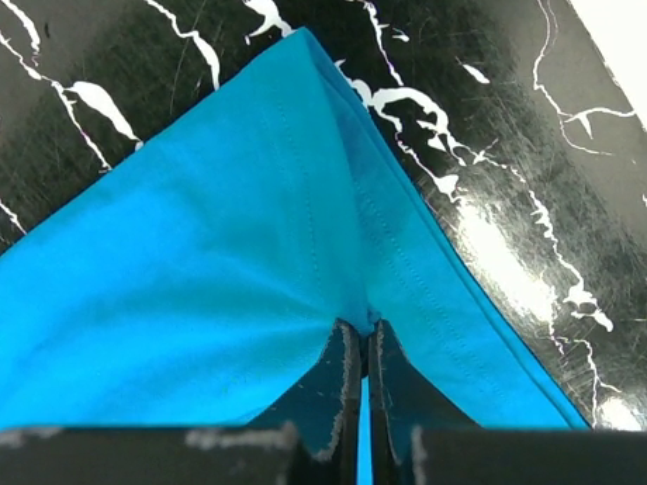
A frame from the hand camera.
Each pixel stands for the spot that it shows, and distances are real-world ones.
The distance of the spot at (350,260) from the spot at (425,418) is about 10.8 centimetres.
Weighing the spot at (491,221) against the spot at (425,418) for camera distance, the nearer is the spot at (425,418).
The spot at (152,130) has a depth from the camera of 20.9 centimetres.
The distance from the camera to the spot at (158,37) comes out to 19.6 centimetres.
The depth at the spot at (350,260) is 18.6 centimetres.
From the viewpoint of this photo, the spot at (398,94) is 19.1 centimetres away.
